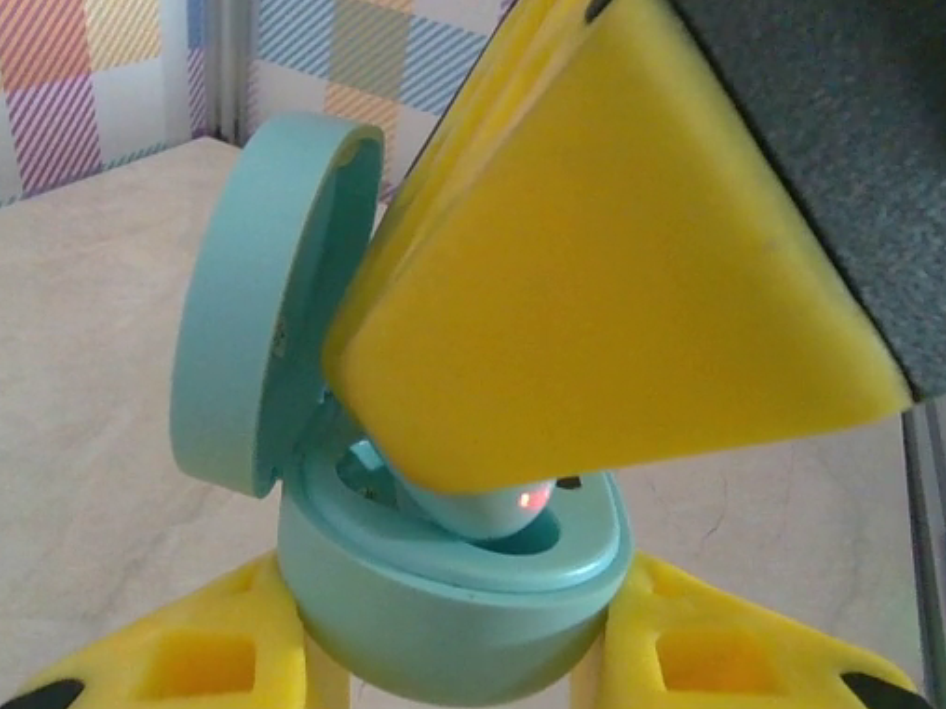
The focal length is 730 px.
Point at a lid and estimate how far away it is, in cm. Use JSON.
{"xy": [261, 302], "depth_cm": 6.0}
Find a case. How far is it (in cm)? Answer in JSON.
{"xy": [429, 588], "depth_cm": 6.4}
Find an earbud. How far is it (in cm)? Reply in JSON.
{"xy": [511, 512], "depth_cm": 6.7}
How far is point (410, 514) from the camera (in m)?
0.072
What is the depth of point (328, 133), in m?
0.070
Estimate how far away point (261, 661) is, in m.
0.062
